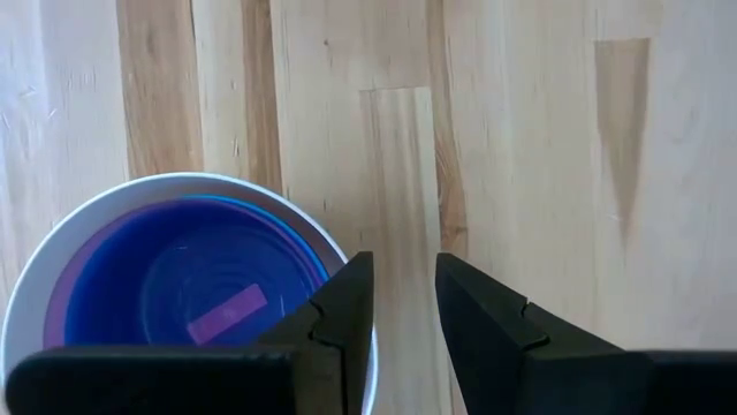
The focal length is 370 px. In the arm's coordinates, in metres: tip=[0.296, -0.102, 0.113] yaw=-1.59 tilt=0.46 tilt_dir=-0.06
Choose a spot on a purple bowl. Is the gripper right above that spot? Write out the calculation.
Purple bowl: at (84, 283)
Where the gripper would land: (386, 264)
Gap right in the picture ≈ -0.146 m
Gap up in the picture ≈ -0.007 m
Picture right, in the arm's axes = (cos(yaw), sin(yaw)) = (cos(-1.59), sin(-1.59)) = (-0.019, -1.000)
Picture up, in the arm's axes = (-sin(yaw), cos(yaw)) = (1.000, -0.019)
Move = gap right × picture right + gap up × picture up = -0.146 × (-0.019, -1.000) + (-0.007) × (1.000, -0.019) = (-0.004, 0.146) m
New position = tip + move = (0.296, -0.102) + (-0.004, 0.146) = (0.292, 0.044) m
Distance to move = √((-0.004)² + 0.146²) = 0.146 m
Lined up (within 0.02 m)? 0.146 ≥ 0.02, so no
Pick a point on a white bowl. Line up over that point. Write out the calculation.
White bowl: at (183, 182)
Where the gripper would land: (386, 264)
Gap right in the picture ≈ -0.090 m
Gap up in the picture ≈ 0.037 m
Picture right, in the arm's axes = (cos(yaw), sin(yaw)) = (cos(-1.59), sin(-1.59)) = (-0.019, -1.000)
Picture up, in the arm's axes = (-sin(yaw), cos(yaw)) = (1.000, -0.019)
Move = gap right × picture right + gap up × picture up = -0.090 × (-0.019, -1.000) + 0.037 × (1.000, -0.019) = (0.039, 0.089) m
New position = tip + move = (0.296, -0.102) + (0.039, 0.089) = (0.335, -0.013) m
Distance to move = √(0.039² + 0.089²) = 0.097 m
Already lined up (within 0.02 m)? 0.097 ≥ 0.02, so no
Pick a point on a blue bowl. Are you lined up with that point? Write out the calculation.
Blue bowl: at (173, 287)
Where the gripper would land: (386, 264)
Gap right in the picture ≈ -0.115 m
Gap up in the picture ≈ -0.011 m
Picture right, in the arm's axes = (cos(yaw), sin(yaw)) = (cos(-1.59), sin(-1.59)) = (-0.019, -1.000)
Picture up, in the arm's axes = (-sin(yaw), cos(yaw)) = (1.000, -0.019)
Move = gap right × picture right + gap up × picture up = -0.115 × (-0.019, -1.000) + (-0.011) × (1.000, -0.019) = (-0.009, 0.115) m
New position = tip + move = (0.296, -0.102) + (-0.009, 0.115) = (0.287, 0.013) m
Distance to move = √((-0.009)² + 0.115²) = 0.115 m
Lined up (within 0.02 m)? 0.115 ≥ 0.02, so no
